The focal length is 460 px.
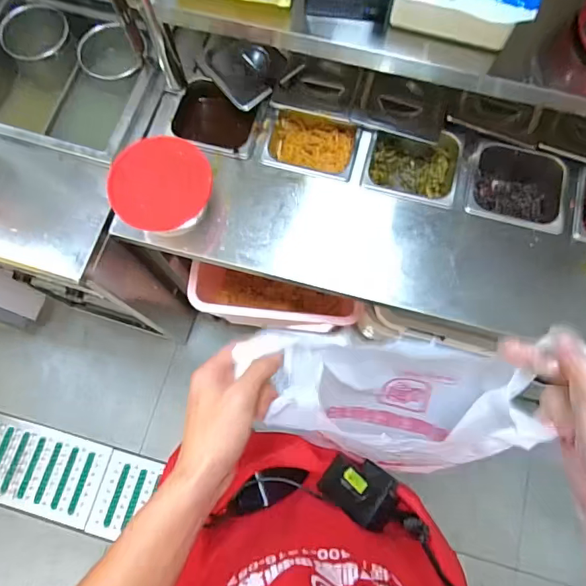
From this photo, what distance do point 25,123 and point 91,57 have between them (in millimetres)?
227

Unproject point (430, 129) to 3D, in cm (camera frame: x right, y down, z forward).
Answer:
(26.6, -31.6, 88.3)

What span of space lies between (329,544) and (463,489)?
1.13m

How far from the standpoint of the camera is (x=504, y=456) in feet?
4.44

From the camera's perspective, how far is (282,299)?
1.29 metres

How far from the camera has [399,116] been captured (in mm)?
881

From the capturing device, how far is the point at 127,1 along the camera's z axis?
30.30 inches

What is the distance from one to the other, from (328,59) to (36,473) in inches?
56.48

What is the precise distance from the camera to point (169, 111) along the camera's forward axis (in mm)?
882

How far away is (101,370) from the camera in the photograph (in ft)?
4.84

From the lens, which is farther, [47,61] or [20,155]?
[47,61]

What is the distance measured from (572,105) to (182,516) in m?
0.91

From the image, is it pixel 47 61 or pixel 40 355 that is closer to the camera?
pixel 47 61

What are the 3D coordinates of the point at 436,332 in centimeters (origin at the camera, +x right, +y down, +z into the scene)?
(31.6, 8.7, 101.2)

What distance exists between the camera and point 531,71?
80.2 cm

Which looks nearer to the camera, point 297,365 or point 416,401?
point 297,365

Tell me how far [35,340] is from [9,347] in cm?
9.2

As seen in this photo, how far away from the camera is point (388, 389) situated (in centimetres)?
60.6

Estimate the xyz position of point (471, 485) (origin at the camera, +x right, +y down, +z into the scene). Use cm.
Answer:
(53.9, 58.1, 138.5)

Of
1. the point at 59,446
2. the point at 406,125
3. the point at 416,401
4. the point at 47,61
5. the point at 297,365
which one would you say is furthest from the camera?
the point at 59,446

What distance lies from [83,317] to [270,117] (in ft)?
3.23

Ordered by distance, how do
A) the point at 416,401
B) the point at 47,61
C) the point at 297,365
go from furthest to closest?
the point at 47,61, the point at 416,401, the point at 297,365

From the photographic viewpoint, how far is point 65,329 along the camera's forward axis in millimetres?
1482
